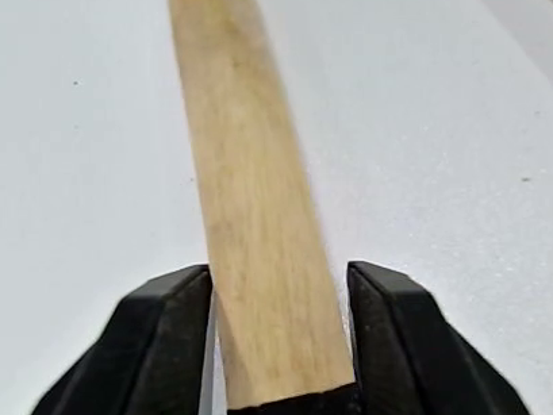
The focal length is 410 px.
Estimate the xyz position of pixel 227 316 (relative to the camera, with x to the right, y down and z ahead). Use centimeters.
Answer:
(-1.1, 2.5, 9.0)

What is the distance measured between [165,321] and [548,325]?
0.286ft

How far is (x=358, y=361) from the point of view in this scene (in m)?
0.081

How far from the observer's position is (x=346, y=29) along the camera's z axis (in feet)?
0.477

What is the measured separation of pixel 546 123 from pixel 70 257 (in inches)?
5.59

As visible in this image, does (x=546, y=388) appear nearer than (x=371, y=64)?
Yes

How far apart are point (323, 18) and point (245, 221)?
85mm

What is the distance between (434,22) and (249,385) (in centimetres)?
12.8

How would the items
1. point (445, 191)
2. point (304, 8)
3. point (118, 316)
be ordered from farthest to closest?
1. point (304, 8)
2. point (445, 191)
3. point (118, 316)

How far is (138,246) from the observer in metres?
0.120

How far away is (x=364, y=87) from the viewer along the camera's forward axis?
133mm

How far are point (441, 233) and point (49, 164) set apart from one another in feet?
0.398

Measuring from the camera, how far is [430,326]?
0.063m

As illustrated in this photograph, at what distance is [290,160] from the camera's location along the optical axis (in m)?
0.108

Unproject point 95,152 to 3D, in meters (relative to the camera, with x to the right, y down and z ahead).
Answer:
(-0.057, -0.017, 0.137)

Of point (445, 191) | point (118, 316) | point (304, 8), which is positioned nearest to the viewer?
point (118, 316)

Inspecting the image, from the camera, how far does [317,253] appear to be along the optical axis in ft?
0.315

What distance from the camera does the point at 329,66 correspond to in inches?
5.48

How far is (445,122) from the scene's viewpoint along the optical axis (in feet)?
0.401

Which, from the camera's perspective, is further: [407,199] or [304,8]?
[304,8]

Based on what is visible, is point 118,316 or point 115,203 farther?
point 115,203

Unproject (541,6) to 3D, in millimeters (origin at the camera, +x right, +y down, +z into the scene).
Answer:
(86, -65, 138)

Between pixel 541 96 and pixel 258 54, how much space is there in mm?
84
